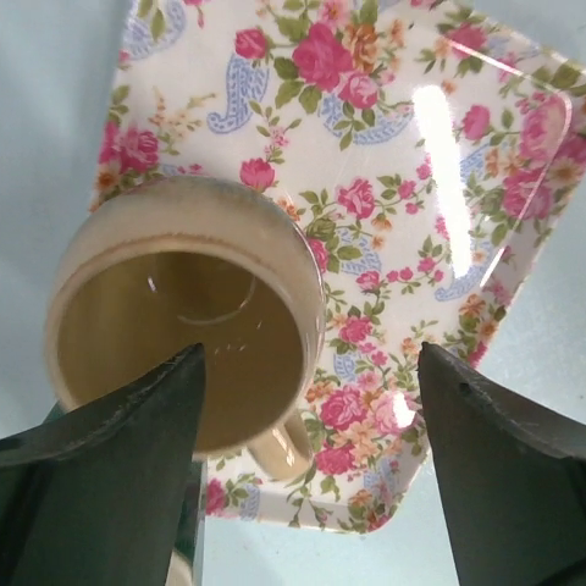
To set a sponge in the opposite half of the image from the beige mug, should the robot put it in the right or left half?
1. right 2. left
1
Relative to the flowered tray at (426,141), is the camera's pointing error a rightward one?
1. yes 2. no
2
